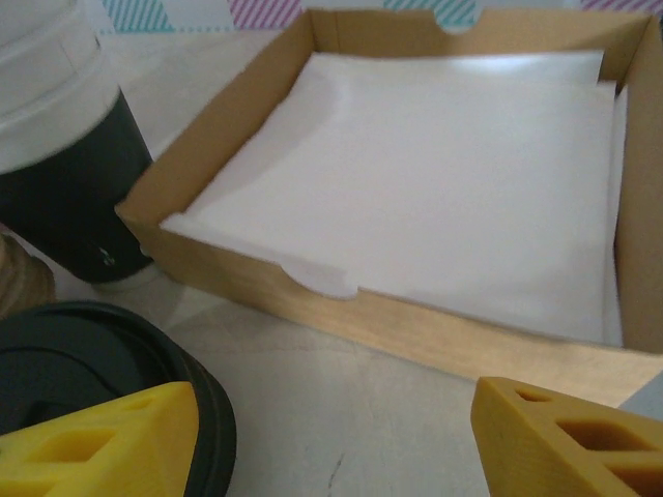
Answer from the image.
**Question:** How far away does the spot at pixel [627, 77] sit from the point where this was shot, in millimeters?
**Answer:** About 232 millimeters from the camera.

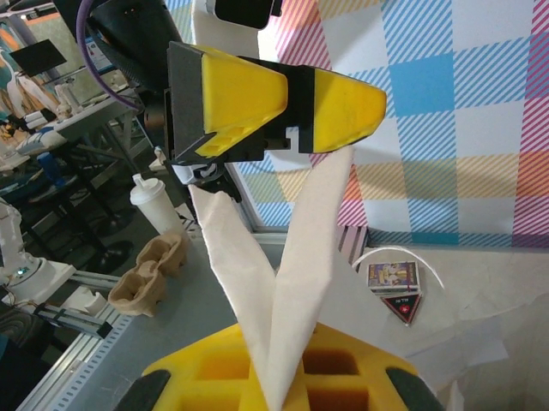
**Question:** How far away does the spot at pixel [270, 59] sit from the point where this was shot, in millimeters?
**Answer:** About 568 millimeters from the camera.

